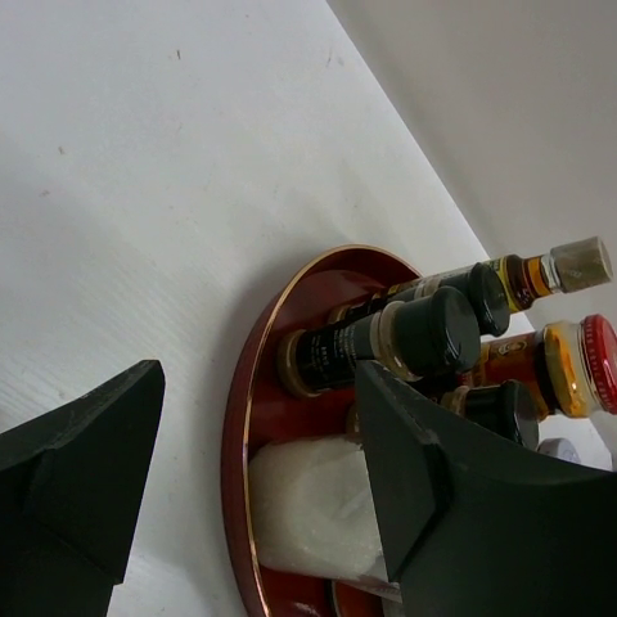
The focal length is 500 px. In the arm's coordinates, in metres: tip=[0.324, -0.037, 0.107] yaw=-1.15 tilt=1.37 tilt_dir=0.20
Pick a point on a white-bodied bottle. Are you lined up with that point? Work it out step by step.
White-bodied bottle: at (309, 508)
Where the gripper would land if lowered vertically: (97, 415)
Error right in the picture: about 0.081 m
Error up in the picture: about -0.036 m
Picture right, in the arm's axes = (cos(yaw), sin(yaw)) = (cos(-1.15), sin(-1.15)) = (0.408, -0.913)
Picture up, in the arm's axes = (-sin(yaw), cos(yaw)) = (0.913, 0.408)
Move = error right * picture right + error up * picture up = 0.081 * (0.408, -0.913) + (-0.036) * (0.913, 0.408) = (0.000, -0.089) m
Goal = tip + move = (0.324, -0.037) + (0.000, -0.089) = (0.324, -0.126) m
Length of the move = sqrt(0.000^2 + (-0.089)^2) = 0.089 m
Lined up (within 0.02 m)? 0.089 >= 0.02, so no
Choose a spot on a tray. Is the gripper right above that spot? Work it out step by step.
Tray: at (238, 426)
Where the gripper would land if lowered vertically: (97, 415)
Error right in the picture: about 0.063 m
Error up in the picture: about 0.001 m
Picture right, in the arm's axes = (cos(yaw), sin(yaw)) = (cos(-1.15), sin(-1.15)) = (0.408, -0.913)
Picture up, in the arm's axes = (-sin(yaw), cos(yaw)) = (0.913, 0.408)
Move = error right * picture right + error up * picture up = 0.063 * (0.408, -0.913) + 0.001 * (0.913, 0.408) = (0.027, -0.057) m
Goal = tip + move = (0.324, -0.037) + (0.027, -0.057) = (0.351, -0.094) m
Length of the move = sqrt(0.027^2 + (-0.057)^2) = 0.063 m
Lined up (within 0.02 m)? 0.063 >= 0.02, so no
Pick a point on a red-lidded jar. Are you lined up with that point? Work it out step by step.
Red-lidded jar: at (591, 366)
Where the gripper would land if lowered vertically: (97, 415)
Error right in the picture: about 0.247 m
Error up in the picture: about 0.045 m
Picture right, in the arm's axes = (cos(yaw), sin(yaw)) = (cos(-1.15), sin(-1.15)) = (0.408, -0.913)
Picture up, in the arm's axes = (-sin(yaw), cos(yaw)) = (0.913, 0.408)
Move = error right * picture right + error up * picture up = 0.247 * (0.408, -0.913) + 0.045 * (0.913, 0.408) = (0.142, -0.207) m
Goal = tip + move = (0.324, -0.037) + (0.142, -0.207) = (0.466, -0.244) m
Length of the move = sqrt(0.142^2 + (-0.207)^2) = 0.251 m
Lined up (within 0.02 m)? 0.251 >= 0.02, so no
